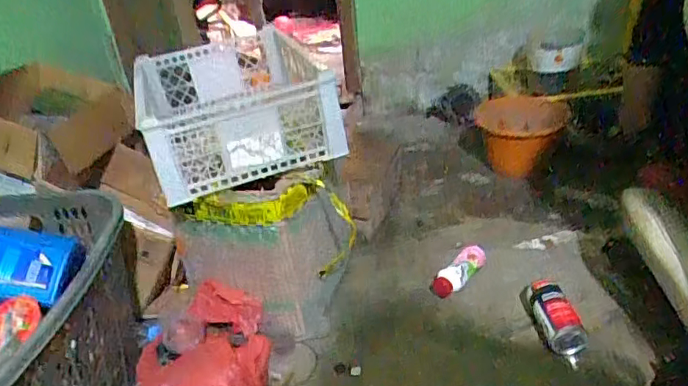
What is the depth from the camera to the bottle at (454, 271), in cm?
111.3
